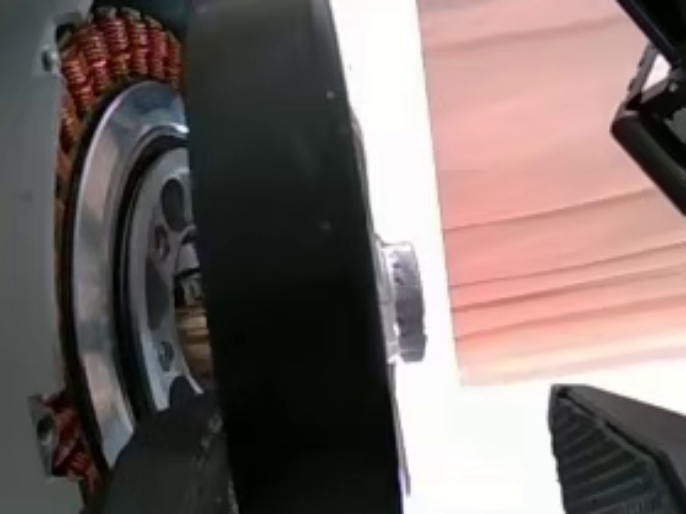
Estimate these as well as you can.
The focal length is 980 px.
Q1. How far does the camera sit from point <311, 220>? Use centimetres. No need to be exact. Answer in JSON.
A1. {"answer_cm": 9}

Q2. Measure point <227, 274> to point <276, 20>, straight line. Use centimetres. No need to be exact. Answer in JSON.
A2. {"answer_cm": 3}

Q3. How far does point <97, 281> sit from point <311, 220>? Use centimetres. No need to be exact. Answer in JSON.
A3. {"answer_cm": 3}

Q4. Report the point-to-point distance between point <6, 338> and point <338, 360>. Use centimetres. No need to be exact. Answer in JSON.
A4. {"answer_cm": 3}

Q5. Point <338, 360> is how far from the camera? Use centimetres. No need to be exact. Answer in JSON.
A5. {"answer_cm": 9}

